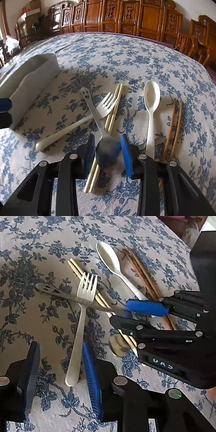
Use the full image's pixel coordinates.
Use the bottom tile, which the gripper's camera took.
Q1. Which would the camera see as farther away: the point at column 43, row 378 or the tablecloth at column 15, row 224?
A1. The tablecloth at column 15, row 224.

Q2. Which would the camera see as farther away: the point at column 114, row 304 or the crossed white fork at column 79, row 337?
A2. The point at column 114, row 304.

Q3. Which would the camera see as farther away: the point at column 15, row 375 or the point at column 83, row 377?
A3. The point at column 83, row 377.

